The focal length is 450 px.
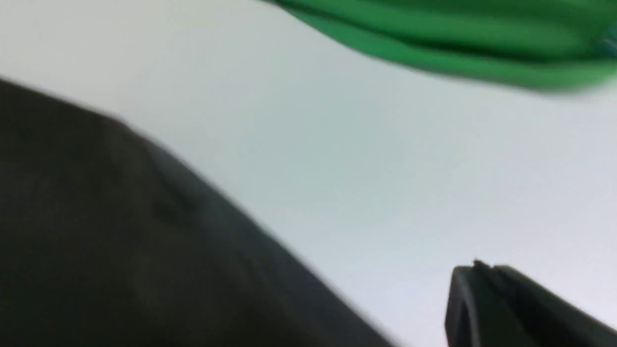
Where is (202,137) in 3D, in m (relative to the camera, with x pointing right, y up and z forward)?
(-0.059, 0.020, 0.253)

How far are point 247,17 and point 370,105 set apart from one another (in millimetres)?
92

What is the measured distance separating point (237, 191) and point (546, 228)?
0.17 meters

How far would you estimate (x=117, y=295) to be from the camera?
200 mm

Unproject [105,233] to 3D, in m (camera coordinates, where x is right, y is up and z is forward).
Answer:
(-0.093, -0.028, 0.209)

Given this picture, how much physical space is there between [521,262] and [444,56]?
0.13 metres

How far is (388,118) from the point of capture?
10.40 inches

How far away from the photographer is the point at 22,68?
0.26m

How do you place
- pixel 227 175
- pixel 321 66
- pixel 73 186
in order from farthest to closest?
pixel 321 66 → pixel 227 175 → pixel 73 186

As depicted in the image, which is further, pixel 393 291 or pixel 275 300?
pixel 393 291

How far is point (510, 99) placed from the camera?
0.27 m

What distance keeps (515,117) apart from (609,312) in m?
0.12

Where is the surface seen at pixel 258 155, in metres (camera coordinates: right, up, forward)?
(-0.028, 0.010, 0.251)

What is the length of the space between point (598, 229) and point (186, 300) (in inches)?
8.87

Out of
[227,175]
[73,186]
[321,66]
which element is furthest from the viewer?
[321,66]

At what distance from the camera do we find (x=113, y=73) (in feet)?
0.85

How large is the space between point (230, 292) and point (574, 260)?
0.19 metres

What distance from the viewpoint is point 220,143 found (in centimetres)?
25.2

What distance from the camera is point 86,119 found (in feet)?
0.82

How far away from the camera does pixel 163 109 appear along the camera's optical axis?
256 millimetres

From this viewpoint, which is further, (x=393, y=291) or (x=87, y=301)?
(x=393, y=291)

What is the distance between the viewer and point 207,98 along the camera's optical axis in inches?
10.24
